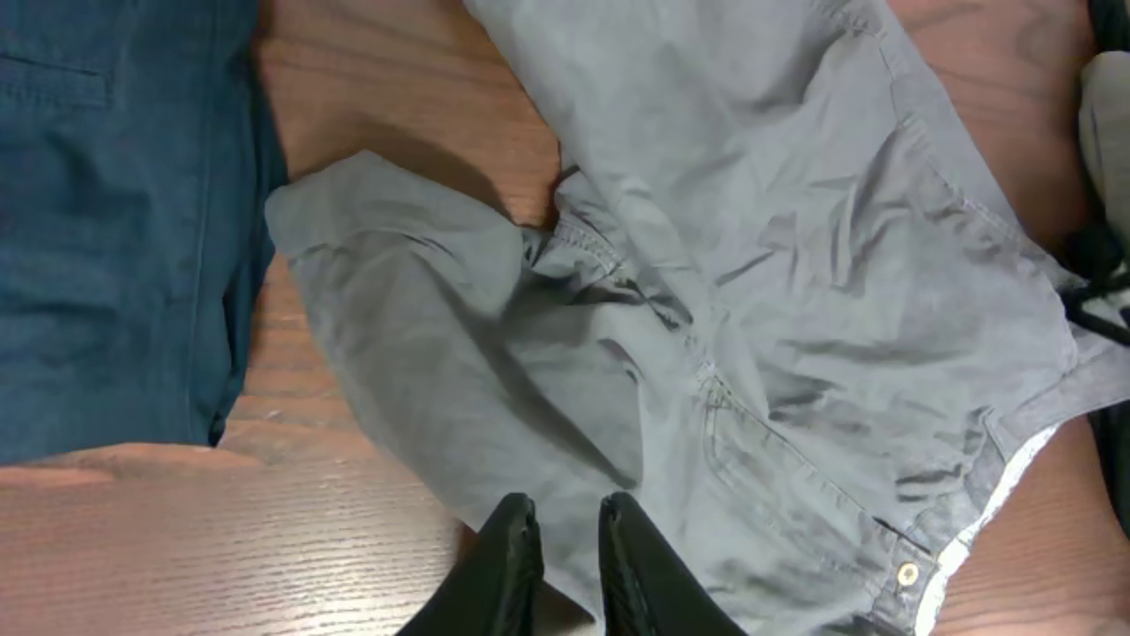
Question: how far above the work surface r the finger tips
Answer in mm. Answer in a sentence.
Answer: The fingertips are 211mm off the work surface.

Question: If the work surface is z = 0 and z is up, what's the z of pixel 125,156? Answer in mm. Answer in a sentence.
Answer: Relative to the work surface, the height of pixel 125,156 is 34mm.

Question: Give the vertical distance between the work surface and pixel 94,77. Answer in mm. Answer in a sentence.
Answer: Pixel 94,77 is 34mm above the work surface.

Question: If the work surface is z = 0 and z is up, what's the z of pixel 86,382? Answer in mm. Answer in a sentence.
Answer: Measured up from the work surface, pixel 86,382 is at 41mm.

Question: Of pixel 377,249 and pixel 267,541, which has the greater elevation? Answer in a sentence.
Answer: The one that's higher is pixel 377,249.

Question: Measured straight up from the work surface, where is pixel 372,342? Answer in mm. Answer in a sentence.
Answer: Measured up from the work surface, pixel 372,342 is at 32mm.

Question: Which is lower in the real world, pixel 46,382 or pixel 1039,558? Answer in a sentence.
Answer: Of pixel 46,382 and pixel 1039,558, pixel 1039,558 is lower.

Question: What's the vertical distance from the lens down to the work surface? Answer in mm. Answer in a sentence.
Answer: The camera is 305mm above the work surface.

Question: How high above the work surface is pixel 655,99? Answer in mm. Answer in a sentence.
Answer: Relative to the work surface, the height of pixel 655,99 is 20mm.

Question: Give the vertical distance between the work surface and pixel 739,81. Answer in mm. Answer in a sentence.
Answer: Relative to the work surface, the height of pixel 739,81 is 20mm.

